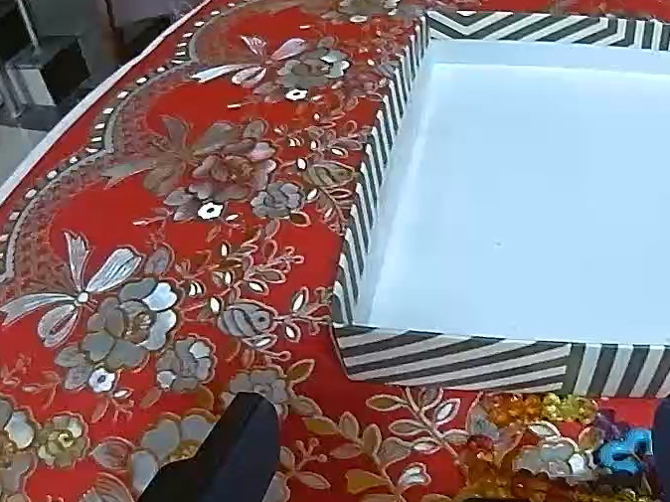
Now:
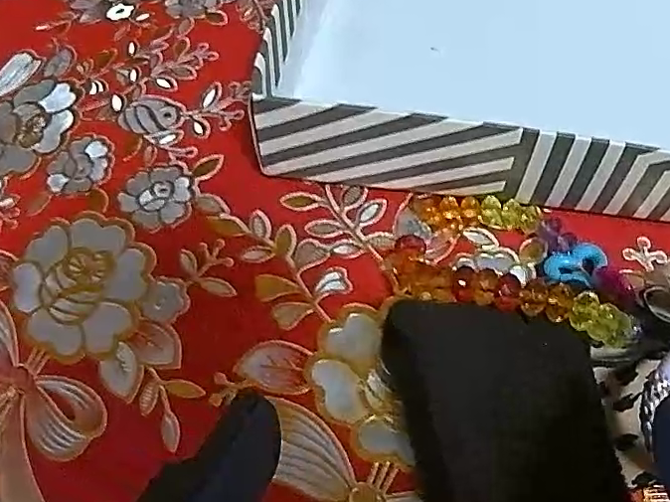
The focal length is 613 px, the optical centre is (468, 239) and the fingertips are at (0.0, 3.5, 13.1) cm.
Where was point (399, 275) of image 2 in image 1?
[470, 471]
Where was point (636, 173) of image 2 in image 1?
out of view
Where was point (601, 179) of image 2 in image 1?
[648, 374]
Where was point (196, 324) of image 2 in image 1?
out of view
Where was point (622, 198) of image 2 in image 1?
out of view
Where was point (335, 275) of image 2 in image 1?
[416, 470]
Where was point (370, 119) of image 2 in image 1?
[438, 342]
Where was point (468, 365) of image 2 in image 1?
out of view
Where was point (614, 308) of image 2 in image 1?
[653, 500]
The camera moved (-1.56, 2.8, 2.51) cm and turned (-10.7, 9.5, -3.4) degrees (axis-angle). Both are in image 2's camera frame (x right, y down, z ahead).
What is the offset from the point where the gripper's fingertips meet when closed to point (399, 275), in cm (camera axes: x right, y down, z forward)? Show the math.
Same point in image 1: (470, 471)
Lens distortion: too large to triangulate
Depth by eye ≈ 18.1 cm
Right of the camera = (x - centre x) · depth / focal length = (399 - 468) · 18.1 / 613 = -2.0 cm
Down from the camera = (y - centre y) · depth / focal length = (275 - 239) · 18.1 / 613 = 1.1 cm
Offset = (right, down, depth) - fingertips = (-2.0, 1.1, 18.1) - (0.0, 3.5, 13.1) = (-2.0, -2.4, 5.0) cm
Between the fingers? no
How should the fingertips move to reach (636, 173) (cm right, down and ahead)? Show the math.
Same point in image 1: out of view, so can't triangulate
Depth by eye ≈ 17.8 cm
Right of the camera = (x - centre x) · depth / focal length = (636 - 468) · 17.8 / 613 = 4.9 cm
Down from the camera = (y - centre y) · depth / focal length = (173 - 239) · 17.8 / 613 = -1.9 cm
Offset = (right, down, depth) - fingertips = (4.9, -1.9, 17.8) - (0.0, 3.5, 13.1) = (4.9, -5.4, 4.7) cm
Between the fingers? no
